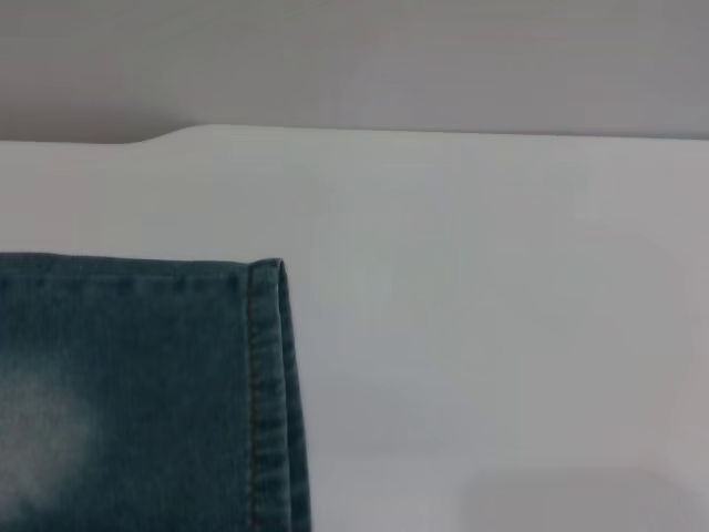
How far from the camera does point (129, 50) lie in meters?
0.415

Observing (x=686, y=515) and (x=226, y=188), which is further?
(x=226, y=188)

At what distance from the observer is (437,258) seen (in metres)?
0.388

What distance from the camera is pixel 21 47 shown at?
411 millimetres

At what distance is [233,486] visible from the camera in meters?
0.292

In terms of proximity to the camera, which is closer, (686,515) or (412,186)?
(686,515)

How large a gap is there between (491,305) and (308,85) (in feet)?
0.613

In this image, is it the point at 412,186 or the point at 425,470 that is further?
the point at 412,186

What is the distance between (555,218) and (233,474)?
245mm

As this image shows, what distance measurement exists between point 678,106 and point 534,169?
4.36 inches

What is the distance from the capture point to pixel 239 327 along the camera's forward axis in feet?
1.129

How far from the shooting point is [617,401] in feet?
1.098

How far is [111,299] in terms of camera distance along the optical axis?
351 millimetres

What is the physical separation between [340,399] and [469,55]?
0.760 feet

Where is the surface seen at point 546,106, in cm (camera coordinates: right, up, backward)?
(12.4, 10.8, -45.4)

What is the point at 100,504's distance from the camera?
28.5 cm

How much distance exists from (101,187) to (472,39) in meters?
0.242

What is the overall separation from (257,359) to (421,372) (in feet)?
0.269

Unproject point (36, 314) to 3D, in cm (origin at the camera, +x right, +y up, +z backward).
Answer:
(-16.5, -2.4, -34.3)

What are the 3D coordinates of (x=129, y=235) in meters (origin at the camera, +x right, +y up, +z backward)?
(-0.132, 0.018, -0.383)

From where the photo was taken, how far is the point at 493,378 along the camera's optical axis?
338 millimetres
